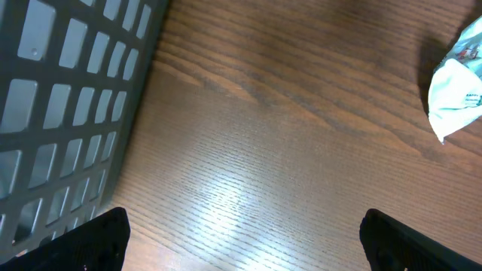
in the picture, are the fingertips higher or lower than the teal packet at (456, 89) lower
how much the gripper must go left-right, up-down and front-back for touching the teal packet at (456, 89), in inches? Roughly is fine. 7 to the right, 1 up, 5 forward
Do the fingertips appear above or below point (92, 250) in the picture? above
